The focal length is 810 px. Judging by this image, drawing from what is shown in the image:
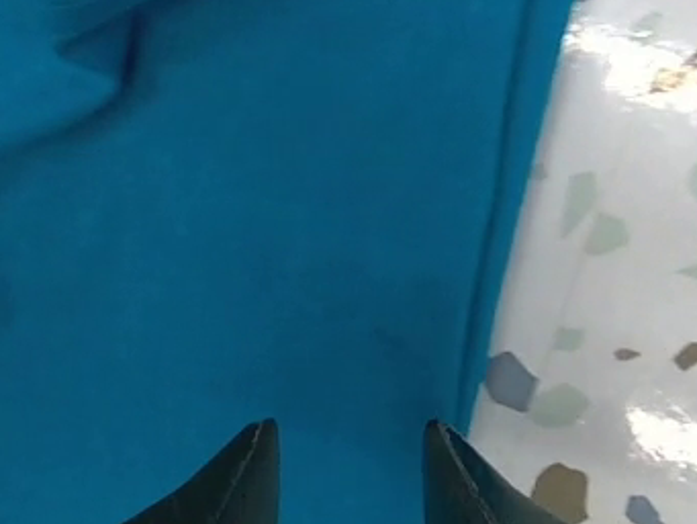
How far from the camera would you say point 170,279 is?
7.70 inches

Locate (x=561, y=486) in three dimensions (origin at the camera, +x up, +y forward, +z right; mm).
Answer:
(-55, 193, 52)

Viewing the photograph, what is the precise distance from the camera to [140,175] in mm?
192

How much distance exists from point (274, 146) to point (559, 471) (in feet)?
0.337

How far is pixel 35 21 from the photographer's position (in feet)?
0.608

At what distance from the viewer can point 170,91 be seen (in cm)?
18.7

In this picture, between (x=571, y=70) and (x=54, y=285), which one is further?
(x=54, y=285)

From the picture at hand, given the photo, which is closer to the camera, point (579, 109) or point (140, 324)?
point (579, 109)

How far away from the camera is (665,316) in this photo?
181 millimetres

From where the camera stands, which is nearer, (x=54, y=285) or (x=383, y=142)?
(x=383, y=142)

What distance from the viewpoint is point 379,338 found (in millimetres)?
189

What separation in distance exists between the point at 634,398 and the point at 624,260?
0.107 feet

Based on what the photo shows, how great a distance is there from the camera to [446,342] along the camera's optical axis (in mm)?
186

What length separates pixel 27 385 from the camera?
0.209 metres

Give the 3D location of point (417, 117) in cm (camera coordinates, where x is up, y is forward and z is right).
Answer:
(3.1, 17.7, 1.5)

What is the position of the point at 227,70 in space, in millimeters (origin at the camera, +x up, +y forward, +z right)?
(42, 184, -27)

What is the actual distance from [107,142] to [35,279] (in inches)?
1.59

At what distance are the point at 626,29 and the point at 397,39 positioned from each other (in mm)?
48

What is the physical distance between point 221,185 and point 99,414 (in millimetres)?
70

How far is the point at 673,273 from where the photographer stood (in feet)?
0.586
